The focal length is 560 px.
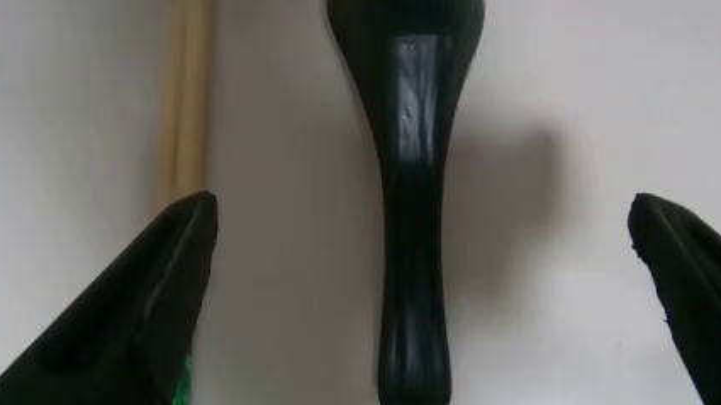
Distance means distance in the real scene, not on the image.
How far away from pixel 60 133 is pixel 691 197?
196mm

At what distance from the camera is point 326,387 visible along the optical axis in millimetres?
169

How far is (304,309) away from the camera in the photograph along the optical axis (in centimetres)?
16.9

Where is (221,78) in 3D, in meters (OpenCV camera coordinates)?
(-0.042, -0.038, 0.171)

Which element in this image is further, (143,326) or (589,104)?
(589,104)

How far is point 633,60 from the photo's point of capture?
0.17m

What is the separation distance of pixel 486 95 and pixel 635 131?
50mm

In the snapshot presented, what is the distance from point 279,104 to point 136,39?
0.04 m

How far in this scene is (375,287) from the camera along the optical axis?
17.0 centimetres

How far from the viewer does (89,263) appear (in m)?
0.17

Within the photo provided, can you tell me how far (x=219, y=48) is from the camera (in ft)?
0.56

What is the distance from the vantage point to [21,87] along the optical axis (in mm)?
165

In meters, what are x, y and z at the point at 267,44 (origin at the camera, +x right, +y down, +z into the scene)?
(-0.028, -0.048, 0.173)

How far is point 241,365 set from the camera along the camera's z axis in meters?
0.17

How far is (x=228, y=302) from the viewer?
0.549 feet

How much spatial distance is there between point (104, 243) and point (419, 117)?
0.10 m

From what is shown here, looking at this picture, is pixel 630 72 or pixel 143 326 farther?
pixel 630 72

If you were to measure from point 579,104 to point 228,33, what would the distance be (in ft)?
0.37

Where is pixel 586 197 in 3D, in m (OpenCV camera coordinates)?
(0.072, -0.002, 0.174)

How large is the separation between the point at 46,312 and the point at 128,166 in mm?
49
